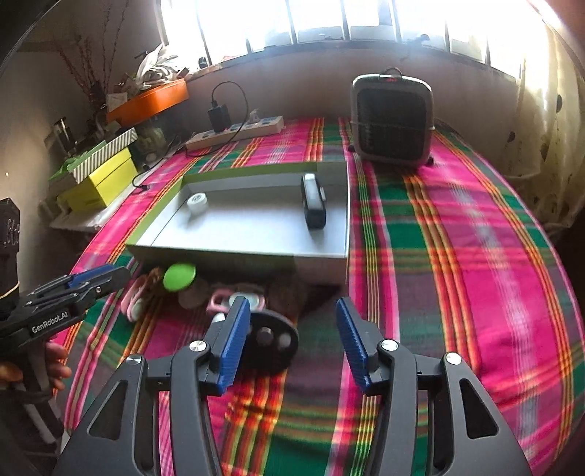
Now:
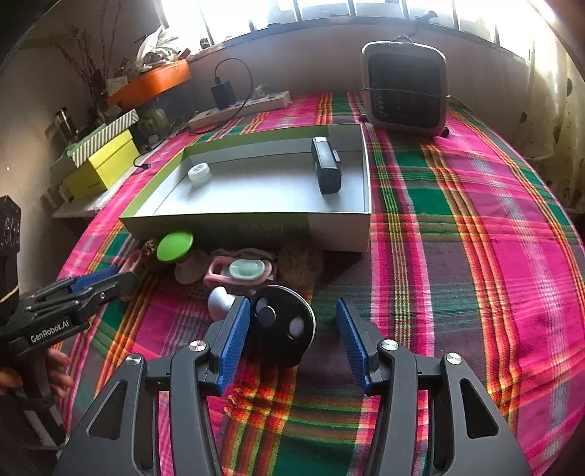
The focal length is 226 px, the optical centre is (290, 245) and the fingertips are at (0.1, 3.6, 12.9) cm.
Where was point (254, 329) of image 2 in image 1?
[250, 345]
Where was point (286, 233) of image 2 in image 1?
[275, 270]
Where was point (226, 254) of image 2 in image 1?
[225, 287]
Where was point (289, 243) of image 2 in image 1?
[278, 279]
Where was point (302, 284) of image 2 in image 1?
[289, 314]
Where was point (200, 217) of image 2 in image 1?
[201, 253]
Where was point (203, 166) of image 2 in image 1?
[201, 196]
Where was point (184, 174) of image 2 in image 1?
[183, 201]
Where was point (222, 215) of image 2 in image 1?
[220, 253]
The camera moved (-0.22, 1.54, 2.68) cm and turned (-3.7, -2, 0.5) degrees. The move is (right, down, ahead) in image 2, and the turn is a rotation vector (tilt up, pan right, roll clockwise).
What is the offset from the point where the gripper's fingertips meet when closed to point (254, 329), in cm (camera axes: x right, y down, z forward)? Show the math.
Same point in image 1: (250, 345)
Lens distortion: small
With the camera's turn undone = (250, 345) rotated by (3.7, 2, -0.5) degrees = (260, 328)
Disparity in x = 260 - 254 = 6 px, too small to triangulate
Estimated depth: about 11.0 cm
Right of the camera: about -1.9 cm
Down from the camera: about 4.3 cm
From the fingertips = (right, down, depth) - fingertips = (-1.9, 4.3, 11.0) - (0.1, 3.6, 12.9) = (-2.0, 0.7, -1.9) cm
Would closing now pinch that exact spot? yes
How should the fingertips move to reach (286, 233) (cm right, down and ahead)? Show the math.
Same point in image 1: (275, 270)
Lens distortion: small
With the camera's turn undone = (275, 270) rotated by (3.7, 2, -0.5) degrees = (283, 255)
Disparity in y = 255 - 233 = 22 px
Pixels from centre = 255 - 245 = 10 px
Depth = (focal length * move down - pixels from centre * move ahead) / disparity = (226 * 1.54 - 10 * 2.68) / 22 = (348.04 - 26.8) / 22 = 321.24 / 22 = 14.6 cm
Right of the camera = (x - centre x) * depth / focal length = (286 - 290) * 14.6 / 226 = -0.3 cm
Down from the camera = (y - centre y) * depth / focal length = (233 - 245) * 14.6 / 226 = -0.8 cm
From the fingertips = (right, down, depth) - fingertips = (-0.3, -0.8, 14.6) - (0.1, 3.6, 12.9) = (-0.4, -4.4, 1.7) cm
Would closing now pinch that exact spot? no
